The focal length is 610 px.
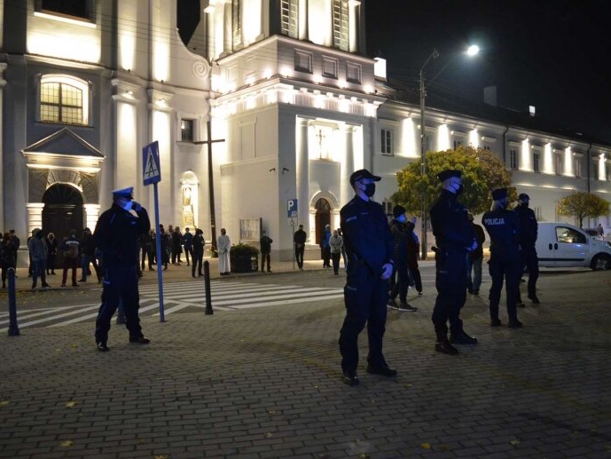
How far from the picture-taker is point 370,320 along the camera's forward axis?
6.11 meters

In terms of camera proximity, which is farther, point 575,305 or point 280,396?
point 575,305

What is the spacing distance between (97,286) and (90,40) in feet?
48.9

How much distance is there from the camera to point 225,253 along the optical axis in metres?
23.1

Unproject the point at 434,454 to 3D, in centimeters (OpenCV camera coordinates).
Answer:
(89, 154, 417)

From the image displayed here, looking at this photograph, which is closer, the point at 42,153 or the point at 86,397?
the point at 86,397

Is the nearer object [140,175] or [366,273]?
[366,273]

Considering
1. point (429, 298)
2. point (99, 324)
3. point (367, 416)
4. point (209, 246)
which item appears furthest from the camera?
point (209, 246)

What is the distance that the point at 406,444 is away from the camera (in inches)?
171

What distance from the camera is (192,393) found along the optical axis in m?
5.64

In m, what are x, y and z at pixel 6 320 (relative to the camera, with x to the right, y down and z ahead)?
(-5.71, 1.73, 11.73)

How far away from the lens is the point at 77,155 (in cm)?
2822

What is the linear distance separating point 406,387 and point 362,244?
1422 millimetres

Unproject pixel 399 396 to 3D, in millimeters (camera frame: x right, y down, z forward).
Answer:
(851, 1508, 5509)

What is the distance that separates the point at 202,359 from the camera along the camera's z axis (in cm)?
719

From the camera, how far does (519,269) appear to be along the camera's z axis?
8920 mm

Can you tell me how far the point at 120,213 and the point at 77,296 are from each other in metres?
9.54

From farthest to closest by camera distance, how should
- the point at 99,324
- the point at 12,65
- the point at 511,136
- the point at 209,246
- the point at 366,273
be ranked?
1. the point at 511,136
2. the point at 209,246
3. the point at 12,65
4. the point at 99,324
5. the point at 366,273

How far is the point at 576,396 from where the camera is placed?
215 inches

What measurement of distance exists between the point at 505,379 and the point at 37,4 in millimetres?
28587

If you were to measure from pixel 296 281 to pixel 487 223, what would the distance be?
1125 centimetres

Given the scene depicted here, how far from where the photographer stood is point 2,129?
26.9m

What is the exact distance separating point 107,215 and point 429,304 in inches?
267
